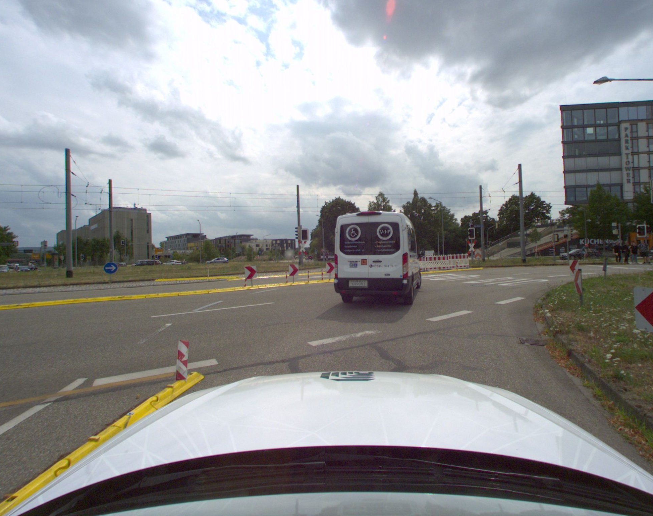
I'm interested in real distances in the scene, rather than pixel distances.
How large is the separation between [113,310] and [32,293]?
7.69 m

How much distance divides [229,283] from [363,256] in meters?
9.15

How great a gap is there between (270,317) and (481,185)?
3500 centimetres

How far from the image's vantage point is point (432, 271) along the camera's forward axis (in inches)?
812

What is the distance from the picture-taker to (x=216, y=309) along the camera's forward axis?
28.2ft

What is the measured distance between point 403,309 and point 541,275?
13161mm

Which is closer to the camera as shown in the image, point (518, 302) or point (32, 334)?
point (32, 334)

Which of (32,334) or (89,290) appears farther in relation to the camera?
(89,290)

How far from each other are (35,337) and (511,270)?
22.4 meters

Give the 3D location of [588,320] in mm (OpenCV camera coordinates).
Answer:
(4477, 1047, 5357)

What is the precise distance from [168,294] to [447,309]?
9.31 metres

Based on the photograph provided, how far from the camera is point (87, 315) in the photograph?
27.1ft

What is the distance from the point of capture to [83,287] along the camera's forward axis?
1470cm

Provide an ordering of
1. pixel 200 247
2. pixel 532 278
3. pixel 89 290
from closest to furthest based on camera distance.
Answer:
pixel 89 290, pixel 532 278, pixel 200 247

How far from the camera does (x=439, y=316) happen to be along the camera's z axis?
23.3 feet

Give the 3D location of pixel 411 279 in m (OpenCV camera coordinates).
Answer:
(2.47, 0.61, 9.27)

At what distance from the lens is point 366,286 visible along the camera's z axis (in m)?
8.11

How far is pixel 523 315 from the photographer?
22.9 ft

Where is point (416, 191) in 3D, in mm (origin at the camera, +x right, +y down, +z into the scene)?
(16326, -11796, 57243)

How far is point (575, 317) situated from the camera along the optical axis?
535 centimetres

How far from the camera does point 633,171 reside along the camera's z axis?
5831 centimetres

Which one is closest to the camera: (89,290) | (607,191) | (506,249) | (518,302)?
(518,302)

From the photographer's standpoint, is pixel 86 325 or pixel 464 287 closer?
pixel 86 325
